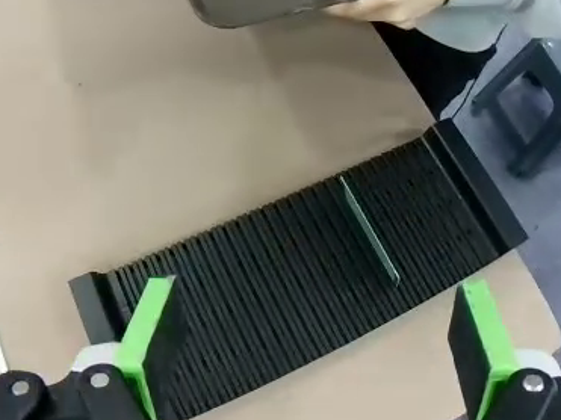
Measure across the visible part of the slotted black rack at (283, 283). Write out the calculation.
Real size ~ 17.5 cm
Edges: (272, 204), (333, 349)
Apparent size = sqrt((333 - 272)**2 + (349 - 204)**2) = 157 px
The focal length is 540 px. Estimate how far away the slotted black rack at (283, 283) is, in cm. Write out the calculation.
Depth = focal length * real size / apparent size = 540 * 17.5 / 157 = 60.2 cm
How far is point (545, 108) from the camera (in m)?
1.816
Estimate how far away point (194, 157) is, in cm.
64.7
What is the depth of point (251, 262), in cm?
57.9
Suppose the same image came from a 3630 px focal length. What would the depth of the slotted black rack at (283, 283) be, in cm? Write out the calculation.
Depth = focal length * real size / apparent size = 3630 * 17.5 / 157 = 404.6 cm
